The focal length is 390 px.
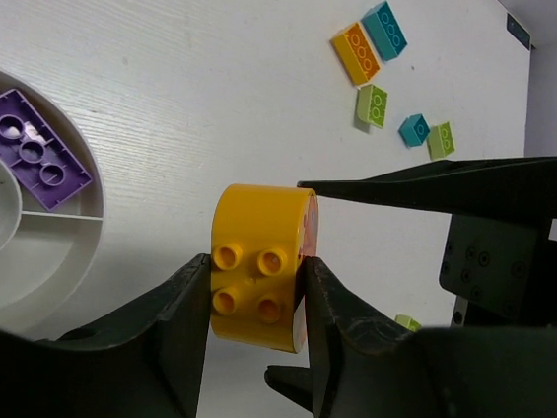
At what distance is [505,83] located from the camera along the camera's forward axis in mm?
735

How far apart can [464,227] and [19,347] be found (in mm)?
175

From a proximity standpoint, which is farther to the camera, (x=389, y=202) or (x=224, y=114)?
(x=224, y=114)

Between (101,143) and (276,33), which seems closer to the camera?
(101,143)

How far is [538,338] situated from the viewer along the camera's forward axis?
0.034 m

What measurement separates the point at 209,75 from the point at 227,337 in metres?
0.291

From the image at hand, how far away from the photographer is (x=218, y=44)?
0.376m

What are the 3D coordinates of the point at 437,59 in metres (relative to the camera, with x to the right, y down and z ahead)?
(0.243, -0.229, 0.599)

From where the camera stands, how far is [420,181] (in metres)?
0.136

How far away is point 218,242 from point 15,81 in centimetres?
15.6

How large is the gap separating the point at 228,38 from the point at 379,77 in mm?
226

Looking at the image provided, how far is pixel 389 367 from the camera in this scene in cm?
4.4

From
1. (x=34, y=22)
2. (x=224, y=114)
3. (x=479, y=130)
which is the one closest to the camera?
(x=34, y=22)

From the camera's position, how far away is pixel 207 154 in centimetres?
36.8

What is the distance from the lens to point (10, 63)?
0.276 m

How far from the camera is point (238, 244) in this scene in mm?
135

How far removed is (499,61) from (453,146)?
0.872 feet

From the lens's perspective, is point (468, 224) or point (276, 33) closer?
point (468, 224)

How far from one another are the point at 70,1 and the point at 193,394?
31.8cm

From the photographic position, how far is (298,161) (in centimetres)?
43.4

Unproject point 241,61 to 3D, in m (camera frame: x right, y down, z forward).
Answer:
(-0.038, -0.148, 0.391)

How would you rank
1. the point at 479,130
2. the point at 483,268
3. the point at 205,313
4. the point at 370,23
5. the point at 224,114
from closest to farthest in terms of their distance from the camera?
1. the point at 205,313
2. the point at 483,268
3. the point at 224,114
4. the point at 370,23
5. the point at 479,130

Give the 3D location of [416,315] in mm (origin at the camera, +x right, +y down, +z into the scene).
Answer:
(203, 158, 566)
